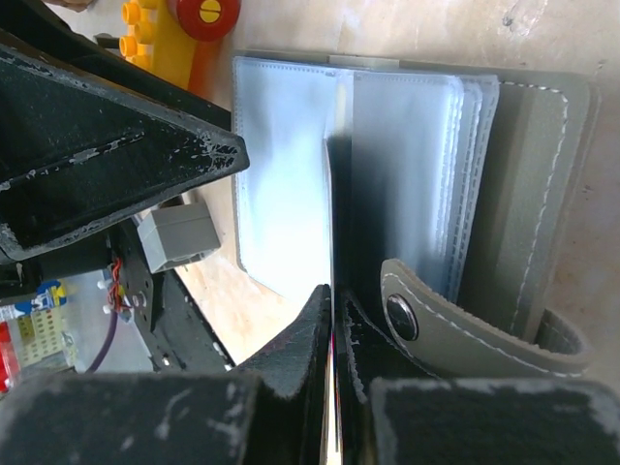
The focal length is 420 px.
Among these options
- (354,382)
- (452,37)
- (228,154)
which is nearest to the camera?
(354,382)

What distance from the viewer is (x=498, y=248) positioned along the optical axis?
0.10 m

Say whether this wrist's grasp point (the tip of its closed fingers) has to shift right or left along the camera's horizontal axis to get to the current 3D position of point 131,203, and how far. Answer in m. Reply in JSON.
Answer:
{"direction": "left", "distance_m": 0.073}

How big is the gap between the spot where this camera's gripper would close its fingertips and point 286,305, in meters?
0.06

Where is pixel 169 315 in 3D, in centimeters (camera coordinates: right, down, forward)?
(-11.1, 6.6, 34.2)

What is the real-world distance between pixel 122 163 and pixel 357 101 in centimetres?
8.6

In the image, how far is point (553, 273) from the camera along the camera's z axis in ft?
0.30

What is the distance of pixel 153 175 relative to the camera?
0.16 metres

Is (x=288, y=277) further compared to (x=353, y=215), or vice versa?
(x=288, y=277)

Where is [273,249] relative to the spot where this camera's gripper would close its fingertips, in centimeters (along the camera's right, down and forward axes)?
(-2.4, -1.4, 3.5)

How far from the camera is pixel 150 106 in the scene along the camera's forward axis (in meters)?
0.15

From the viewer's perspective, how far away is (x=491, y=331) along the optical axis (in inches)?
2.66

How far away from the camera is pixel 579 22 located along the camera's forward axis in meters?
0.09

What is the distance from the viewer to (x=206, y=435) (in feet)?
0.10

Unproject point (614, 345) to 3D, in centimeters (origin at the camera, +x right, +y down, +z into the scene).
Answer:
(7.2, 2.7, 9.2)

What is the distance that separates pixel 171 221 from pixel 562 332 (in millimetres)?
201

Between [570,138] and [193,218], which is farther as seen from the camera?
[193,218]

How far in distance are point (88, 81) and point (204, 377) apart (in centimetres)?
13.3

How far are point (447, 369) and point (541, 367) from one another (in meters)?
0.02

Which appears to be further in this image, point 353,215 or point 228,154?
point 228,154

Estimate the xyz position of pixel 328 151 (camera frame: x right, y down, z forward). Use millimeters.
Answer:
(6, -26, 136)

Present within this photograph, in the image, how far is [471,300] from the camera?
102 mm

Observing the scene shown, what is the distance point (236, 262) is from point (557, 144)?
0.587 ft

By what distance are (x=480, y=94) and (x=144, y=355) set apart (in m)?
0.41

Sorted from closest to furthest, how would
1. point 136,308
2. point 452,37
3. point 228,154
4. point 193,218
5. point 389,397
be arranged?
point 389,397
point 452,37
point 228,154
point 193,218
point 136,308

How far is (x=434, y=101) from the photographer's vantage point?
0.09 metres

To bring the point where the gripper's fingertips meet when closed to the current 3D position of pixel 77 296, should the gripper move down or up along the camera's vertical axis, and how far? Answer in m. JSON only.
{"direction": "down", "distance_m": 0.073}
